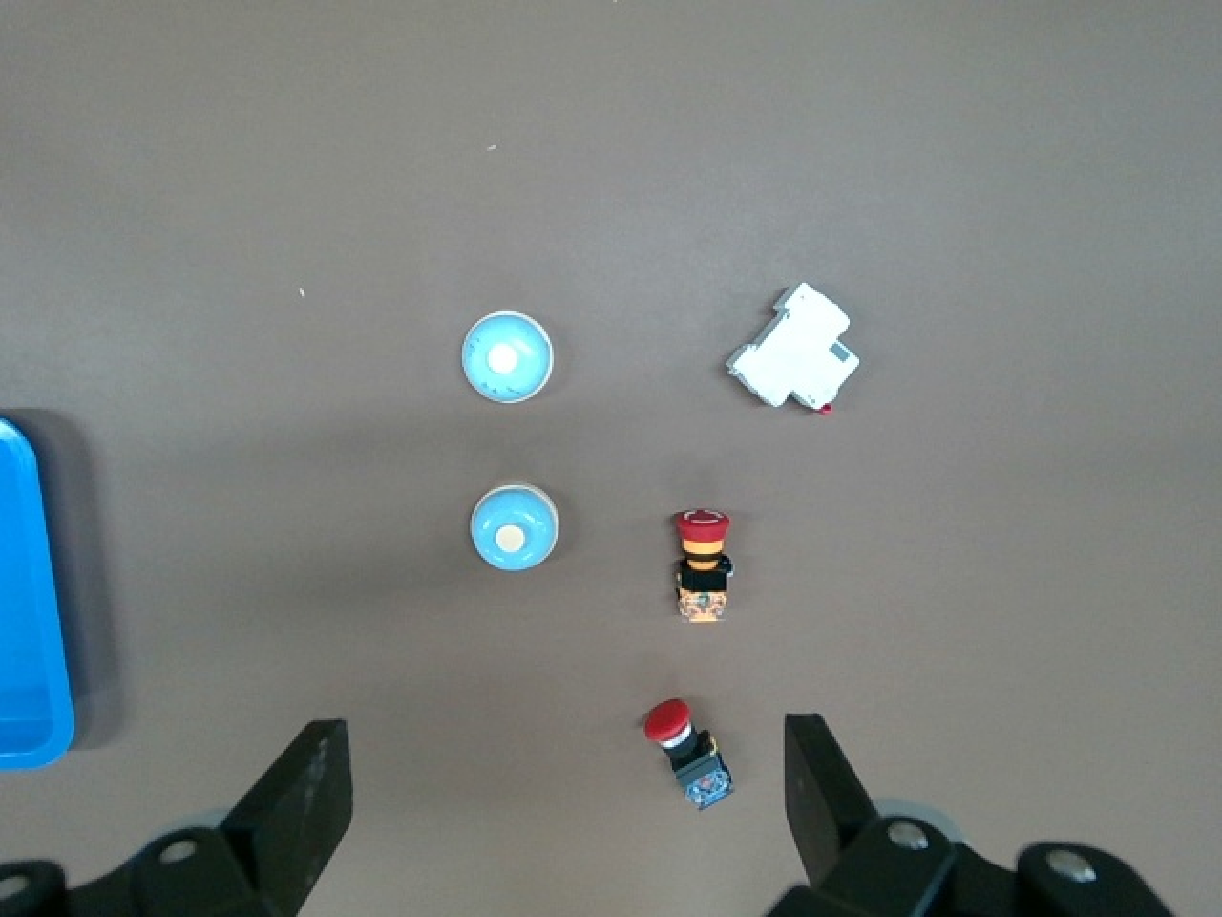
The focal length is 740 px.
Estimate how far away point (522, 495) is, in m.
0.520
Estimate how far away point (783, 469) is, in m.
0.545
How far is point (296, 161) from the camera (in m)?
0.503
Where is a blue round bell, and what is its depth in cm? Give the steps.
Position in the image: (506, 348)
Opposite edges: (507, 312), (507, 402)
Span in pixels = 402 − 312 = 90 px
Real span ≈ 6.0 cm
Depth = focal length × real span ÷ span in pixels = 740 × 6.0 ÷ 90 = 49.3 cm
